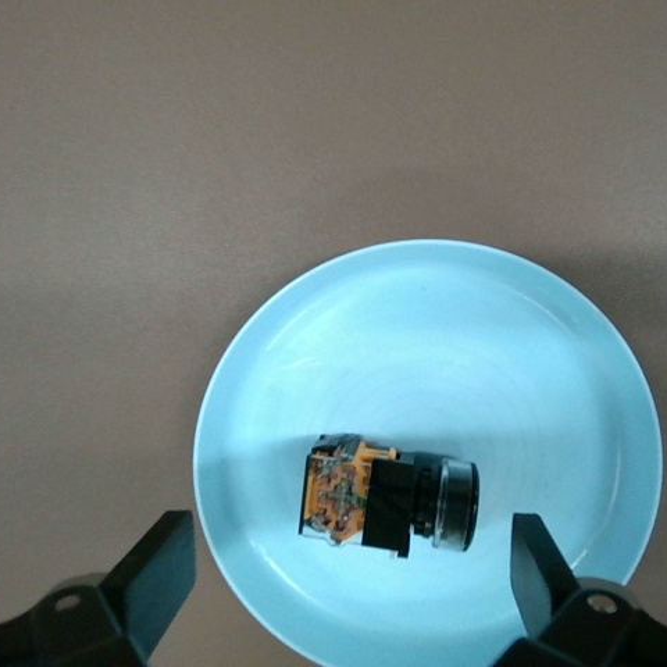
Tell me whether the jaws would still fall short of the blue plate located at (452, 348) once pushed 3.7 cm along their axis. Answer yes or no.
yes
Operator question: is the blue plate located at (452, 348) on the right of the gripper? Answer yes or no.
yes
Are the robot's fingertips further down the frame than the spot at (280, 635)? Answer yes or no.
no
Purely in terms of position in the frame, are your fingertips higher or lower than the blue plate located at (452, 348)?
lower
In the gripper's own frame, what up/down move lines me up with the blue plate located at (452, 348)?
up 5.4 cm
